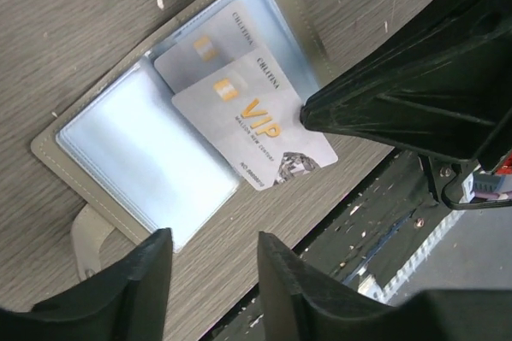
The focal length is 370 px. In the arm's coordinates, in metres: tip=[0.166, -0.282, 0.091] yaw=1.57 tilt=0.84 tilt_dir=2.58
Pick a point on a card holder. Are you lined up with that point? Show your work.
Card holder: pixel (122, 147)
Going straight down, the gripper lands at: (151, 204)
Offset right in the image ≈ -0.015 m
Offset up in the image ≈ 0.032 m
Image right, in the arm's axes = (cos(yaw), sin(yaw)) = (cos(1.57), sin(1.57)) = (0.001, 1.000)
Image up, in the arm's axes = (-sin(yaw), cos(yaw)) = (-1.000, 0.001)
Move = offset right × image right + offset up × image up = -0.015 × (0.001, 1.000) + 0.032 × (-1.000, 0.001) = (-0.032, -0.015) m
New position = tip + move = (0.166, -0.282) + (-0.032, -0.015) = (0.134, -0.297) m
Length of the move = √((-0.032)² + (-0.015)²) = 0.035 m
Lined up (within 0.02 m)? 0.035 ≥ 0.02, so no
